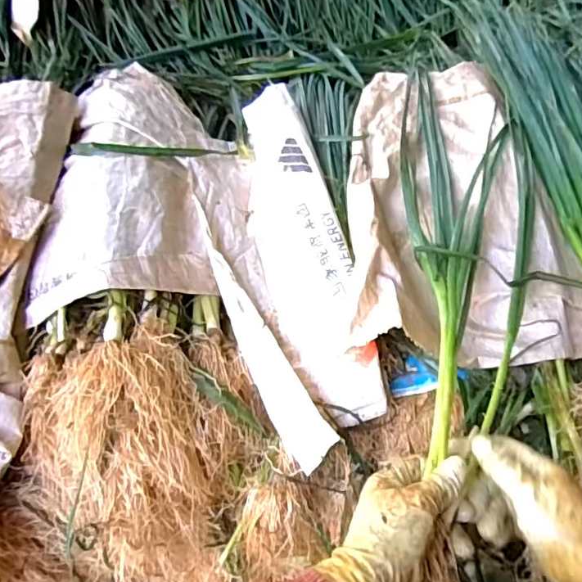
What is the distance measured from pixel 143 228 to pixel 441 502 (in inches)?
16.24

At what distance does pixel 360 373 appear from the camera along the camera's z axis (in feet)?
1.616

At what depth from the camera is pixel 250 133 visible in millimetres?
734

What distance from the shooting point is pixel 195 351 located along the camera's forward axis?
509 millimetres

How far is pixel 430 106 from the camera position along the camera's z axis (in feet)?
2.261

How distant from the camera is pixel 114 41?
0.914 meters

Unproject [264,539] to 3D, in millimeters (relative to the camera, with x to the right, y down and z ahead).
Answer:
(-25, 242, 477)

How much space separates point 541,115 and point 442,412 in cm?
44.7

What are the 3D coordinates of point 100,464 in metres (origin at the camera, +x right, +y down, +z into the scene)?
(-0.166, 0.152, 0.438)

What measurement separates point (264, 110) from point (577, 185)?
416mm

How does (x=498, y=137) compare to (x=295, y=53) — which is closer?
(x=498, y=137)

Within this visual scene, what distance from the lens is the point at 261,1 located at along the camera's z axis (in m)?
0.958

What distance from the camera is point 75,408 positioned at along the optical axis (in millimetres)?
450

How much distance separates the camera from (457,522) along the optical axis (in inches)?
14.52

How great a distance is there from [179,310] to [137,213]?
0.127 m

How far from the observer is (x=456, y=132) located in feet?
2.181

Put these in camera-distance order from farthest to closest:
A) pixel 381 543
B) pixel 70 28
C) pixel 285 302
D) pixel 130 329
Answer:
1. pixel 70 28
2. pixel 285 302
3. pixel 130 329
4. pixel 381 543

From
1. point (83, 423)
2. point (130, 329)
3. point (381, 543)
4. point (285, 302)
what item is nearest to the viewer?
point (381, 543)

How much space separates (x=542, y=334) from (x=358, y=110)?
16.26 inches

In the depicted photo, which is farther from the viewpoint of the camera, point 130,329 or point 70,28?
point 70,28

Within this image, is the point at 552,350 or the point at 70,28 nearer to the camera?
the point at 552,350

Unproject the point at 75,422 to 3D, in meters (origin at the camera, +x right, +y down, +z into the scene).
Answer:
(-0.189, 0.117, 0.445)

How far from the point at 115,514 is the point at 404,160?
49.1 centimetres
